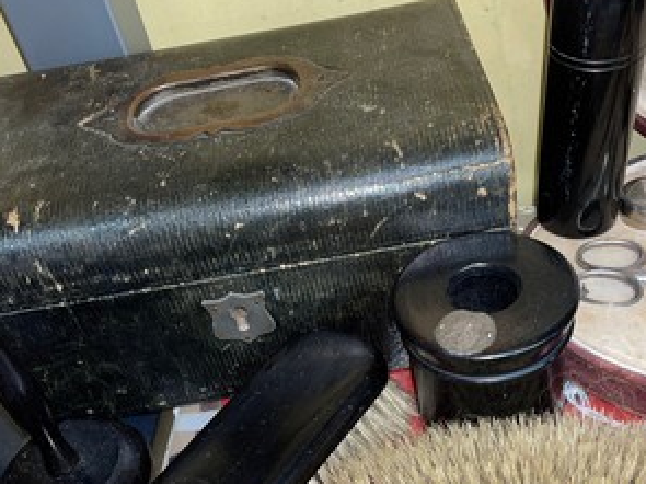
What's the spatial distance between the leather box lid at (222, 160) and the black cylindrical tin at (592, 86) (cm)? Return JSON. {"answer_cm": 14.0}
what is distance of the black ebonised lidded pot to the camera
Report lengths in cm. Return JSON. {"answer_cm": 41.5}
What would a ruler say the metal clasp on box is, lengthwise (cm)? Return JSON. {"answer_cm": 2.6}
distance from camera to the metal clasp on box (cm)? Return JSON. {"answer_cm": 47.0}
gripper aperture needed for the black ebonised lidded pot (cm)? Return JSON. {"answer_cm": 6.5}
